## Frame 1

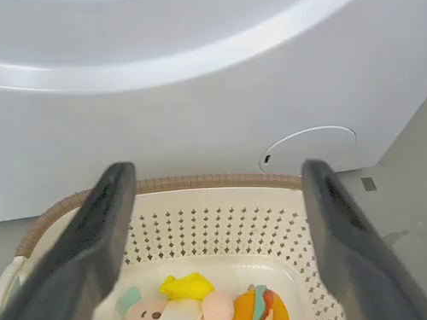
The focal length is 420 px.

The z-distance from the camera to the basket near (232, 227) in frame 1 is 17.7 inches.
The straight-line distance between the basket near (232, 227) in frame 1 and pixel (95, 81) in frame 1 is 8.4 inches.
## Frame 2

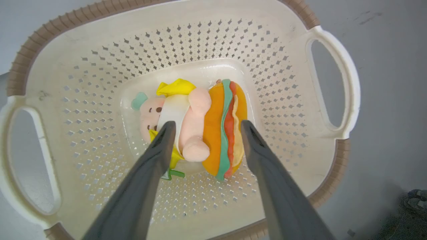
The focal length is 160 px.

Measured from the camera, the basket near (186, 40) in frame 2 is 9.0 inches away.
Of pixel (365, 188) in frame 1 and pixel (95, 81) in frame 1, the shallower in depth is pixel (95, 81) in frame 1.
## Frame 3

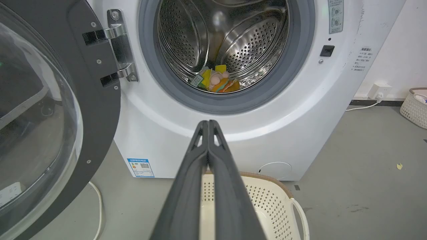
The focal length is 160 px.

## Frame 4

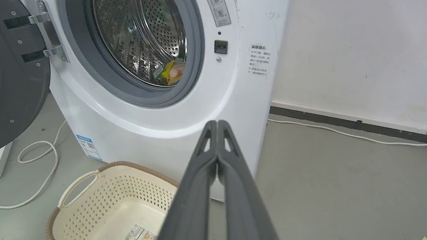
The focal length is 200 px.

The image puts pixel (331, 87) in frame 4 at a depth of 31.9 inches.
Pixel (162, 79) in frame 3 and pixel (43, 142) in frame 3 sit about 9.4 inches from each other.
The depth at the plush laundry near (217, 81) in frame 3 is 22.9 inches.
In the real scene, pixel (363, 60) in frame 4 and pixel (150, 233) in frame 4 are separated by 36.6 inches, point to point.
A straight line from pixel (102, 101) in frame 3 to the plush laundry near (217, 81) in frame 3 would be 14.6 inches long.
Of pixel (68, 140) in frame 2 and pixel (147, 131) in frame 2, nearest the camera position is pixel (68, 140) in frame 2.
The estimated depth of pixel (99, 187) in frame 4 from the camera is 21.2 inches.
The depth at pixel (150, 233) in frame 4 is 21.6 inches.
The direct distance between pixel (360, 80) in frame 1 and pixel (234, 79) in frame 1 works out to 4.8 inches.
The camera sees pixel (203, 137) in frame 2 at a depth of 8.7 inches.
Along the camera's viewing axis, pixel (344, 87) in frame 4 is 31.2 inches out.
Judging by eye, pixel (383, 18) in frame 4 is 24.5 inches from the camera.
